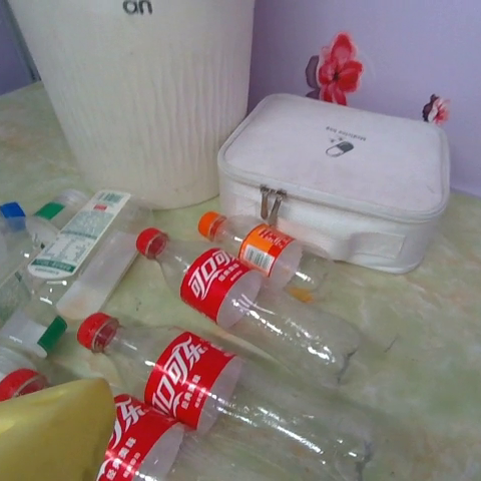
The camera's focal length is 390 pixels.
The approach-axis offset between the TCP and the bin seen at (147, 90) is three hundred thirty-five millimetres.
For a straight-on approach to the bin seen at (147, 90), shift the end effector one hundred fifty-one millimetres to the left and forty-seven millimetres up.
